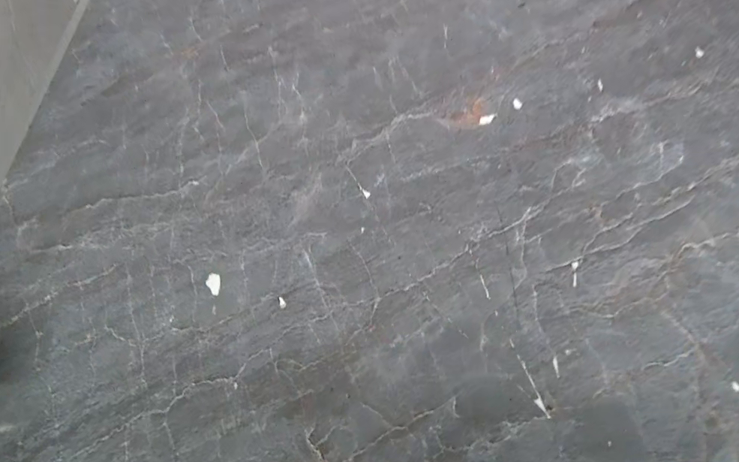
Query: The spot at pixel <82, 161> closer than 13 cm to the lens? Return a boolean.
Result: False
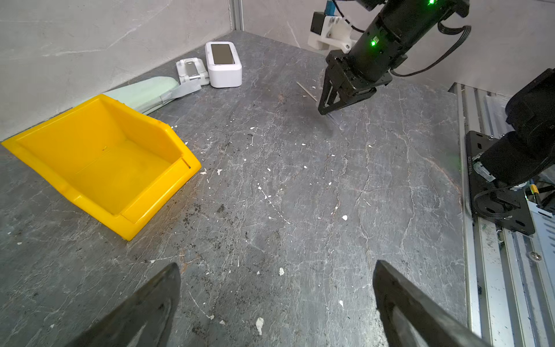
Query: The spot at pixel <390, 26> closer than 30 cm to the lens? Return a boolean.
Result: True
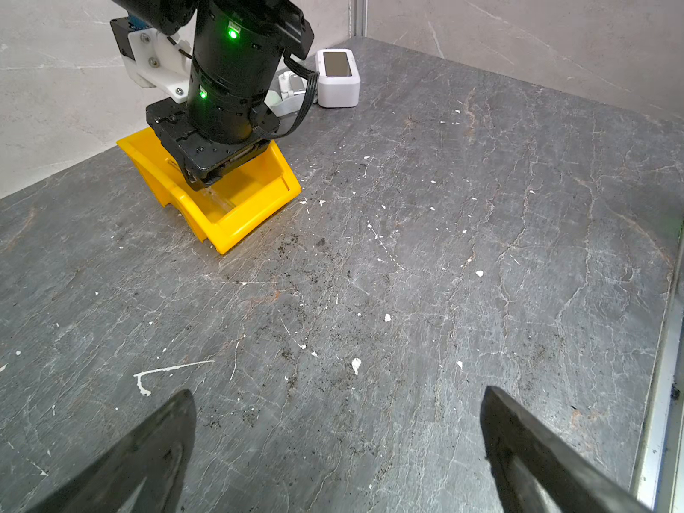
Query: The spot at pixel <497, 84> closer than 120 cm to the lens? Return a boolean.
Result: True
